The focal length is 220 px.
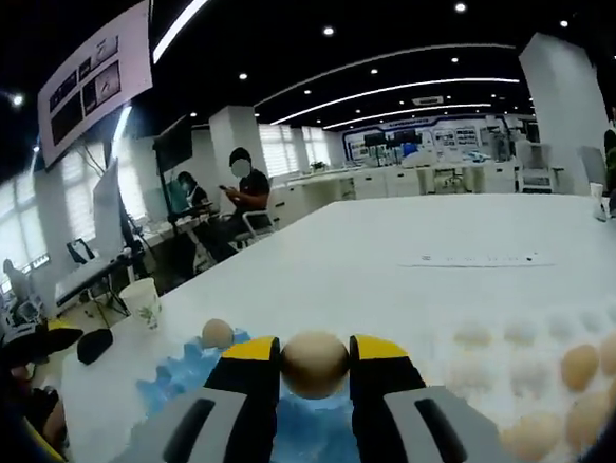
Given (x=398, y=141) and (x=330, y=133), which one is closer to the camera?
(x=398, y=141)

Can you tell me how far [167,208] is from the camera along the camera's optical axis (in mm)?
1482

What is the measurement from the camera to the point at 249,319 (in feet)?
1.00

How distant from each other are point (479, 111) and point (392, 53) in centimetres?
375.4

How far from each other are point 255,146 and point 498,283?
186.19 inches

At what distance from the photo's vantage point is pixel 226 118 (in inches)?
150.64

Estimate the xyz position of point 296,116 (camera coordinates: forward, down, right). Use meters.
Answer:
(5.590, -3.162, -0.336)

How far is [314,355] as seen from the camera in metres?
0.09

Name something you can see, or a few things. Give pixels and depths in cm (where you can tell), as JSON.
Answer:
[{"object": "egg", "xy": [314, 362], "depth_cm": 9.0}, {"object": "paper cup", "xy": [143, 302], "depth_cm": 26.6}, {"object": "very large white table", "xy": [396, 257], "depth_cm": 39.5}, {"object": "wide screen", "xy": [94, 76]}, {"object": "person", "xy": [241, 200], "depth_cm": 205.2}]

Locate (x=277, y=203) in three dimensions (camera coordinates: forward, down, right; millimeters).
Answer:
(3530, -446, -489)

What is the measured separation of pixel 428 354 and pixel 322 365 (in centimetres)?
15.2

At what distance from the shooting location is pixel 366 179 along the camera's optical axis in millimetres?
2633

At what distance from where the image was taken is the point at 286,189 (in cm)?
334.7

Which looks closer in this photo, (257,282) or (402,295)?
(402,295)

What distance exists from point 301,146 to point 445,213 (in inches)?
243.69

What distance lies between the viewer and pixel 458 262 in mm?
314

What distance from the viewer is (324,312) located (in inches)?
11.47

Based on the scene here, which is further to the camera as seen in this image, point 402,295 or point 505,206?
point 505,206
